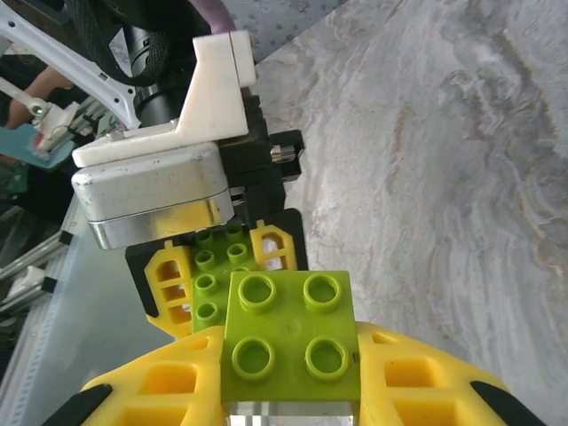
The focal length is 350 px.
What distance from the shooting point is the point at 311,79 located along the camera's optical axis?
1.756ft

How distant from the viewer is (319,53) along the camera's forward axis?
560mm

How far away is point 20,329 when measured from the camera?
0.732 meters

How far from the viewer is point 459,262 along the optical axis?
0.932 feet

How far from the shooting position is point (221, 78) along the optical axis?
0.102 metres

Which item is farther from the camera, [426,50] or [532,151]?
[426,50]

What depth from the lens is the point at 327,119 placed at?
0.469 metres

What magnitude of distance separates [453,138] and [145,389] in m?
0.356

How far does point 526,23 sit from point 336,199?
26.8cm

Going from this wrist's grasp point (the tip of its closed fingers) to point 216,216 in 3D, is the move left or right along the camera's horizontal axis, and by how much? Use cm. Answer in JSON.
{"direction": "left", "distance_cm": 2.2}

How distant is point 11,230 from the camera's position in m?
3.146

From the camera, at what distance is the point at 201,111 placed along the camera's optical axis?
0.102 meters

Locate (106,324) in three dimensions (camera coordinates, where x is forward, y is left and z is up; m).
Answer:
(0.534, 0.277, -0.172)

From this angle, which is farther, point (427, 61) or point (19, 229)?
point (19, 229)

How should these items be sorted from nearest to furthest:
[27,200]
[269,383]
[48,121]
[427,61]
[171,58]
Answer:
[269,383]
[171,58]
[427,61]
[48,121]
[27,200]

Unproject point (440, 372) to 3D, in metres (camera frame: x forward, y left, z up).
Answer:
(0.066, -0.030, -0.030)

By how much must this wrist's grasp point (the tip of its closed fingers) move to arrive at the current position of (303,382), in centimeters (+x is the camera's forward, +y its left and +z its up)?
(-2.0, -0.3, -0.1)

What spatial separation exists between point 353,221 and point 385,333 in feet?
0.944

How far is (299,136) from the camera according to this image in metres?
0.168

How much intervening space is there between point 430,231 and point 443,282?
0.161ft

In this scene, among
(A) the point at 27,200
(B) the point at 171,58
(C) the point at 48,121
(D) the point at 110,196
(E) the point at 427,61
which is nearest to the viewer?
(D) the point at 110,196

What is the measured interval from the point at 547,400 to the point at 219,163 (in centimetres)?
25.2

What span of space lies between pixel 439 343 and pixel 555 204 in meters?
0.139

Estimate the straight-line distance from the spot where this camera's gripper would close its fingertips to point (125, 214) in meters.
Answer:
0.058

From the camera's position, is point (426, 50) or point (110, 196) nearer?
point (110, 196)

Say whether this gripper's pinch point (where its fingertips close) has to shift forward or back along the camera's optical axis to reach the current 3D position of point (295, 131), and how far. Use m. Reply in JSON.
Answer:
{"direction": "forward", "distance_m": 0.075}

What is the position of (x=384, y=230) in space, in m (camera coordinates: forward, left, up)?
(0.338, -0.097, -0.017)
